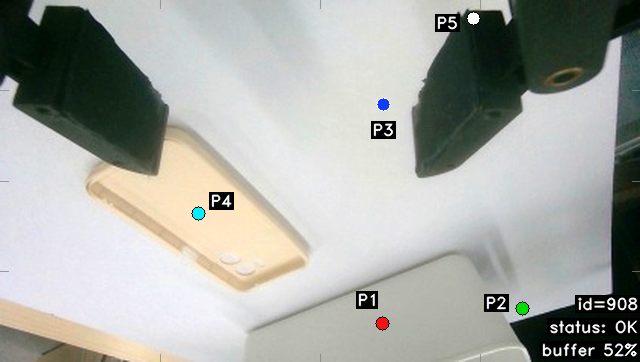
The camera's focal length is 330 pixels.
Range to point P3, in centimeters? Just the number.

20.3

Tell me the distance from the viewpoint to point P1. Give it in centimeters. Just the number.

30.1

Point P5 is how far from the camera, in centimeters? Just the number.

6.8

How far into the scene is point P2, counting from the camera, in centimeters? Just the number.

42.1

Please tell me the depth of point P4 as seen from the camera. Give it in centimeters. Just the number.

24.6

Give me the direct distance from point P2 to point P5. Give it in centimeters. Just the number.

46.5

